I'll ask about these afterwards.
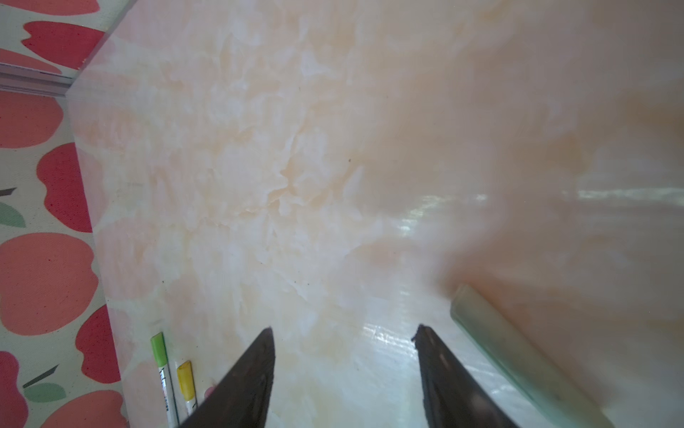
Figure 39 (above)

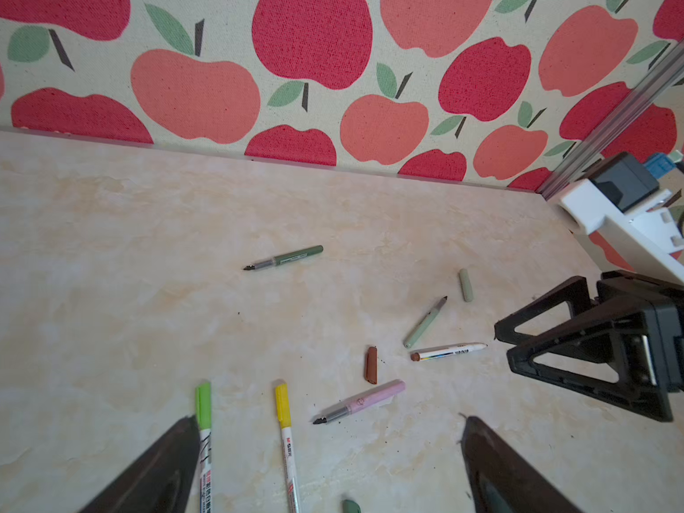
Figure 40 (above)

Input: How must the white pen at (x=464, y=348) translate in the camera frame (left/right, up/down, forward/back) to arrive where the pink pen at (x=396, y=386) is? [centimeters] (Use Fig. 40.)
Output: 11.0 to the left; 2.7 down; 6.0 back
